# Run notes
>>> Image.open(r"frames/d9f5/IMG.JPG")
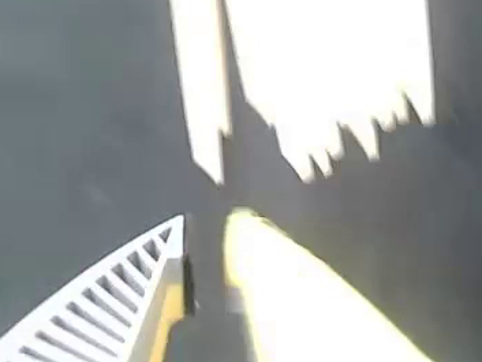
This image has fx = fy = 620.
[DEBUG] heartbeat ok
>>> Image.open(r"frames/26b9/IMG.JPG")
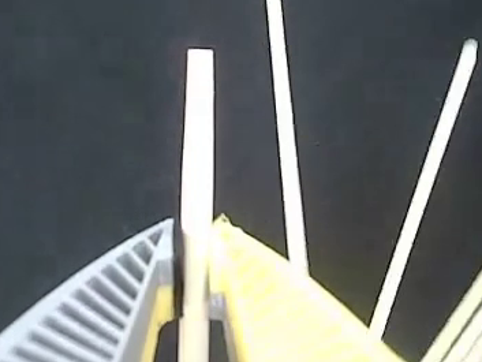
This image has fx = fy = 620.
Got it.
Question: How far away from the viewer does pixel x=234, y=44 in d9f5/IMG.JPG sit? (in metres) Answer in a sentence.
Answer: I'd say 0.259 m.

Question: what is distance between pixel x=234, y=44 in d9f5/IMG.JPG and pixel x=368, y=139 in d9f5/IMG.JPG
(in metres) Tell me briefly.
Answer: roughly 0.072 m

